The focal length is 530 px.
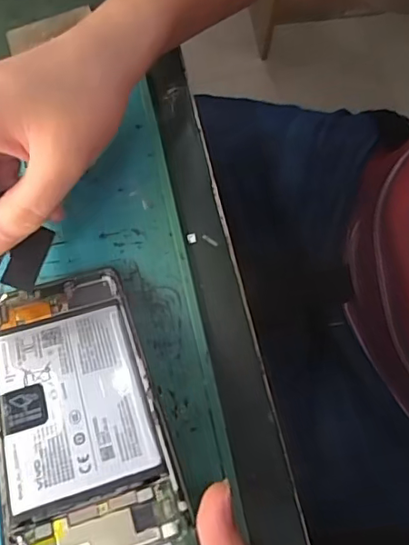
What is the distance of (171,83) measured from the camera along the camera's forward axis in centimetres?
32.6

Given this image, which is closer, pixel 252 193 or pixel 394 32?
pixel 252 193

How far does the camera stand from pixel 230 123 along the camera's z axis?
0.609 meters

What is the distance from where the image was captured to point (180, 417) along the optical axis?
11.40 inches

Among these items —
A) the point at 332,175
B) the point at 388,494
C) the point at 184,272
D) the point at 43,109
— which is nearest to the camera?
the point at 43,109

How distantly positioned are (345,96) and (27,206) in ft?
3.399

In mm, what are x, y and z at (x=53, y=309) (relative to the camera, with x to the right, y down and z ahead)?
(-81, 18, 283)

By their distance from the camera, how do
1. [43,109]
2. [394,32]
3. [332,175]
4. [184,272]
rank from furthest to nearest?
[394,32] > [332,175] > [184,272] > [43,109]

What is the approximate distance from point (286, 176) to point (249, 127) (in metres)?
0.072

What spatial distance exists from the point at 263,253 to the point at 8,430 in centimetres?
39.0

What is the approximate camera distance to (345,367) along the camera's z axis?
0.520 meters

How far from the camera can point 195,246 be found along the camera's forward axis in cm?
31.0

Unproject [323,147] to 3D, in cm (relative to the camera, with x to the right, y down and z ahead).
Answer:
(13.1, -14.1, 58.4)

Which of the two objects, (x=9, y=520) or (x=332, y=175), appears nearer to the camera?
(x=9, y=520)

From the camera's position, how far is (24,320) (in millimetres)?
278

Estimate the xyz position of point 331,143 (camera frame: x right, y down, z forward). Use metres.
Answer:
(0.139, -0.144, 0.581)

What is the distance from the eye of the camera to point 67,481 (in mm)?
235

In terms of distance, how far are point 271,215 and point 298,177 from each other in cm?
5.3

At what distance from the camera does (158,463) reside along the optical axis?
0.242m

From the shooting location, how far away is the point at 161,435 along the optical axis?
0.818 ft

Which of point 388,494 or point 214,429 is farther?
point 388,494

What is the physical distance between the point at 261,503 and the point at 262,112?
44.5 centimetres

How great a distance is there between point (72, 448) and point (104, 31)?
0.619 ft
